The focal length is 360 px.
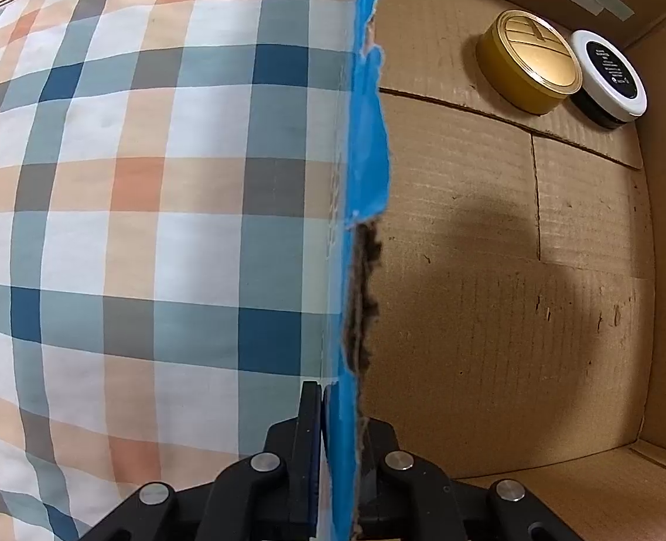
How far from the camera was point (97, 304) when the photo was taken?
15.7cm

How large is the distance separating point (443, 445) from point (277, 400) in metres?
0.09

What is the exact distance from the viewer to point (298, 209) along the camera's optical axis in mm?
172

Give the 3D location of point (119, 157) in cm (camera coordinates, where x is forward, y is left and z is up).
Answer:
(16.4, 11.5, 6.4)

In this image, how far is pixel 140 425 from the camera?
155 millimetres

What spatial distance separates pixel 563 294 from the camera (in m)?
0.18

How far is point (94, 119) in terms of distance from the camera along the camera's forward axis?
6.44 inches

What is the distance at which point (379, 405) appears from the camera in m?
0.16

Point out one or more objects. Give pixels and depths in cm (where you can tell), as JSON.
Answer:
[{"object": "plaid bedsheet", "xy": [119, 204], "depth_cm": 16.3}, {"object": "round gold tin", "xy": [529, 63], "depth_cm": 15.5}, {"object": "black label", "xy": [608, 78]}]

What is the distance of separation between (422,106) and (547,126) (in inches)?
3.45

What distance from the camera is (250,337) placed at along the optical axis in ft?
0.54

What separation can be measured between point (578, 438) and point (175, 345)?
24.4cm

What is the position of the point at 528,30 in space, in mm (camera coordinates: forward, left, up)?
(158, -117, 147)

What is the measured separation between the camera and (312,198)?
0.566ft

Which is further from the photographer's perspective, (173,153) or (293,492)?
(173,153)

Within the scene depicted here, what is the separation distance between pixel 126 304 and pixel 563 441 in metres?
0.26

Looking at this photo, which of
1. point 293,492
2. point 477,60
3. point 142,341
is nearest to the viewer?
point 293,492
